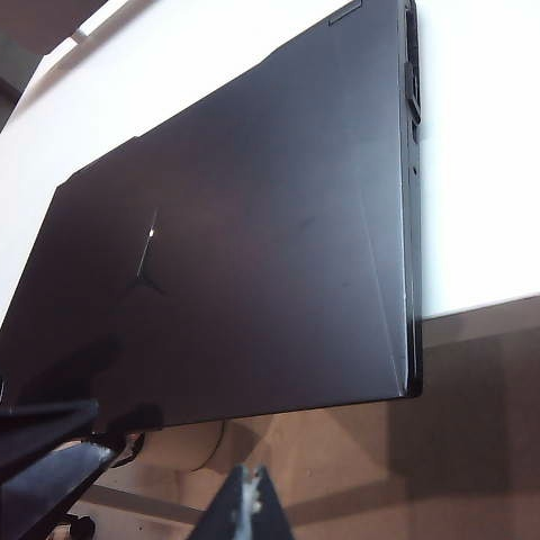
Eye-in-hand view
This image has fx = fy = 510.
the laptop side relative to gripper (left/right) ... Left
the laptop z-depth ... 27 cm
